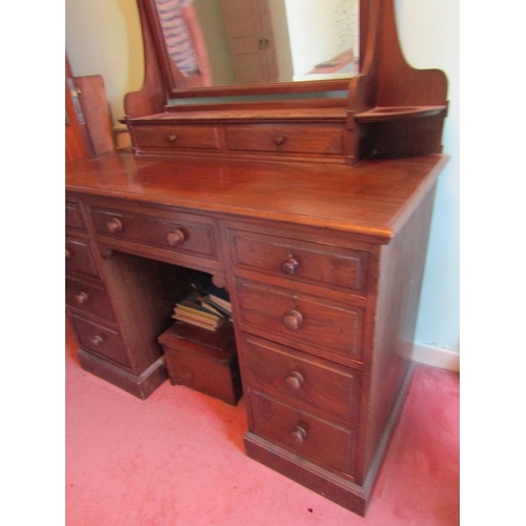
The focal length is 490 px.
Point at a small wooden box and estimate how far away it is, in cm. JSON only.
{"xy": [203, 360], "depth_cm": 201.6}
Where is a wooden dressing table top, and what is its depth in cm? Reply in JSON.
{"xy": [268, 187], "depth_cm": 150.5}
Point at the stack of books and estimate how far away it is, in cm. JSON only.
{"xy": [204, 308], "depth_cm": 209.2}
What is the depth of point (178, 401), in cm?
212.3
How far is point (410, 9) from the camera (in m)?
1.597
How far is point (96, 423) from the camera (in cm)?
206.1
